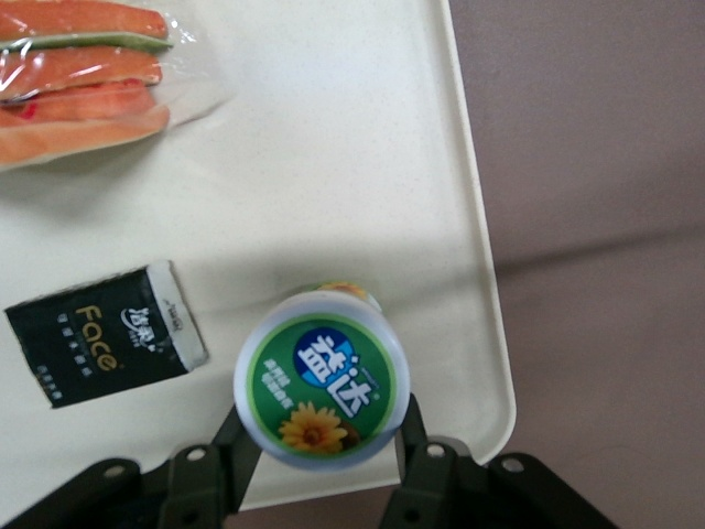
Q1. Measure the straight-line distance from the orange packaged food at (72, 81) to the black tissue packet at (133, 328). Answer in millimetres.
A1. 103 millimeters

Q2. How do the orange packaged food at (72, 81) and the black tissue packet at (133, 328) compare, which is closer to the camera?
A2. the orange packaged food

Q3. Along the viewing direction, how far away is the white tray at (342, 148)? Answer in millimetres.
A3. 199 millimeters

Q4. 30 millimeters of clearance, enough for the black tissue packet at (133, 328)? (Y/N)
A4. N

